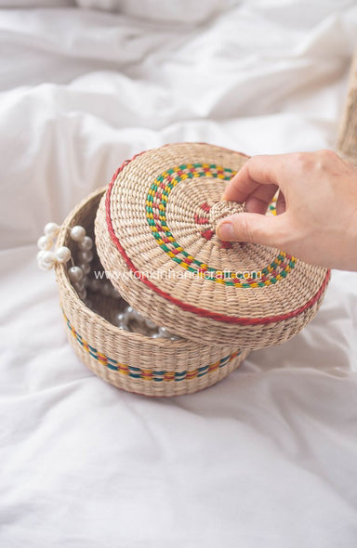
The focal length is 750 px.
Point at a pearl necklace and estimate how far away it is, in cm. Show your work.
Pixel: (92, 283)
Endpoints: (44, 233), (181, 339)
Span in pixels = √((181 − 44)² + (339 − 233)²) = 173 px
Physical span ≈ 15.1 cm
Distance from the camera = focal length × physical span / span in pixels = 750 × 15.1 / 173 = 65.5 cm
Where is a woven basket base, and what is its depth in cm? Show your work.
Pixel: (134, 347)
Endpoints: (56, 267), (197, 390)
Span in pixels = √((197 − 56)² + (390 − 267)²) = 187 px
Physical span ≈ 14.7 cm
Distance from the camera = focal length × physical span / span in pixels = 750 × 14.7 / 187 = 59.0 cm
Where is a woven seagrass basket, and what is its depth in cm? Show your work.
Pixel: (188, 280)
Endpoints: (125, 163), (227, 373)
Span in pixels = √((227 − 125)² + (373 − 163)²) = 233 px
Physical span ≈ 17.6 cm
Distance from the camera = focal length × physical span / span in pixels = 750 × 17.6 / 233 = 56.7 cm
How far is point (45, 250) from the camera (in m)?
0.62
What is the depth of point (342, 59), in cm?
85.4
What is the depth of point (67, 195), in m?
0.72
